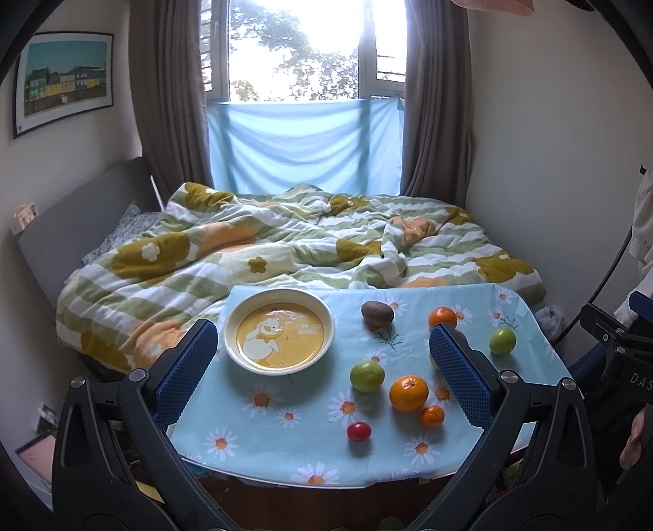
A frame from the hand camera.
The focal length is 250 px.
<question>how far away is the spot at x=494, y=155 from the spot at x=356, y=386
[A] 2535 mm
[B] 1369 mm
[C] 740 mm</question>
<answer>B</answer>
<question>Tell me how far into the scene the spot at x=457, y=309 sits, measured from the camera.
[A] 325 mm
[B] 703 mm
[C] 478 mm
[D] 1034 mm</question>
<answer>C</answer>
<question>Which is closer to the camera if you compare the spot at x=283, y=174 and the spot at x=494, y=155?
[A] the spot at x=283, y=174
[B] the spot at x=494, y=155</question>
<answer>B</answer>
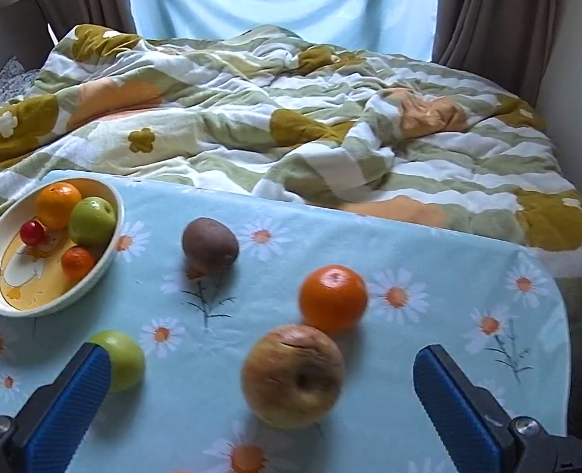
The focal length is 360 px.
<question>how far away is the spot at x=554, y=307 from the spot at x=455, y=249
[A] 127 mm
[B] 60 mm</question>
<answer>A</answer>
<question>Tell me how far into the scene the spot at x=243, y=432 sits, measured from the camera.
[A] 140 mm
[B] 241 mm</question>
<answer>B</answer>
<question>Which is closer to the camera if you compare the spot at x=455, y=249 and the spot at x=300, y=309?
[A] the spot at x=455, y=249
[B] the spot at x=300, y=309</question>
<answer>B</answer>
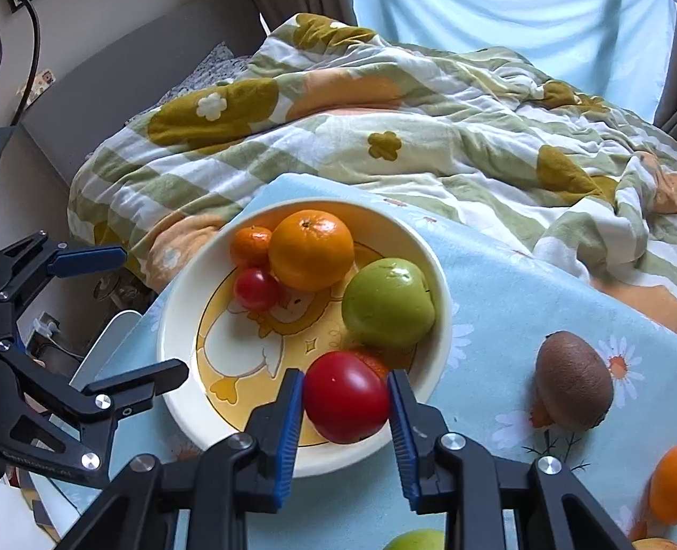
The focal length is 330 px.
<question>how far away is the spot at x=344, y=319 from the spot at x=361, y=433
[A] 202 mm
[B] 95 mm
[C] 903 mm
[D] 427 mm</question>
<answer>B</answer>
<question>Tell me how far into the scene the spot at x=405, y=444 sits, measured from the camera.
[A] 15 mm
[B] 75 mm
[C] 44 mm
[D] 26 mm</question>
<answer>B</answer>
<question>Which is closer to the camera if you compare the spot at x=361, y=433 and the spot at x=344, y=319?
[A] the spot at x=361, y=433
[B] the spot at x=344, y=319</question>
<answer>A</answer>
